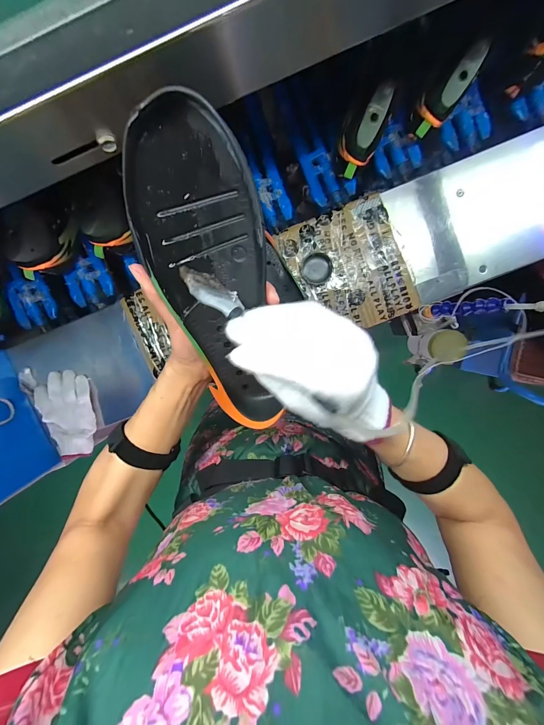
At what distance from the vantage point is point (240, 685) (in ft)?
0.464

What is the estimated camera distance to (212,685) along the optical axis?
14.1 cm

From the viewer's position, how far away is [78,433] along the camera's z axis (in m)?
0.613

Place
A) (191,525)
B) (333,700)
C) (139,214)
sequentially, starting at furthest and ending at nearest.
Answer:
(191,525)
(139,214)
(333,700)

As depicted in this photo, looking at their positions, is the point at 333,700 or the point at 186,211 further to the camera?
the point at 186,211

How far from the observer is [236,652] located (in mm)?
153

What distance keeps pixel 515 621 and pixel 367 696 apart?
0.560 ft

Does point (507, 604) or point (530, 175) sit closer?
point (507, 604)

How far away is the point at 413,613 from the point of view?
17.2 centimetres

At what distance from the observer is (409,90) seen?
0.574m

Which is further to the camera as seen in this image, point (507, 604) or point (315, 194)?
point (315, 194)

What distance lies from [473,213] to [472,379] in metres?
0.719

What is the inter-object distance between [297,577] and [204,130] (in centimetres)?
28.7

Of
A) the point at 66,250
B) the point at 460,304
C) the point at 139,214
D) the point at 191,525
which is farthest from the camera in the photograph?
the point at 66,250

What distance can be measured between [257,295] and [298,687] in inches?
9.53

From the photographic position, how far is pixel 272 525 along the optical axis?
0.711 feet

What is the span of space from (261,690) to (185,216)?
28.7 centimetres

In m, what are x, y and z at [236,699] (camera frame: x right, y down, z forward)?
(-0.017, 0.160, 0.137)

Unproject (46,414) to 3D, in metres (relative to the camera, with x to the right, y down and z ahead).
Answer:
(-0.469, 0.109, 0.603)

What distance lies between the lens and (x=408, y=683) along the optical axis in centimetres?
14.3

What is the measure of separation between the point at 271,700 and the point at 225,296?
0.245 metres

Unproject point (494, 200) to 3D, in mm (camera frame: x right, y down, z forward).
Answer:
(885, -645, 1152)

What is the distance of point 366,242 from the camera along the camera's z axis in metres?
0.577
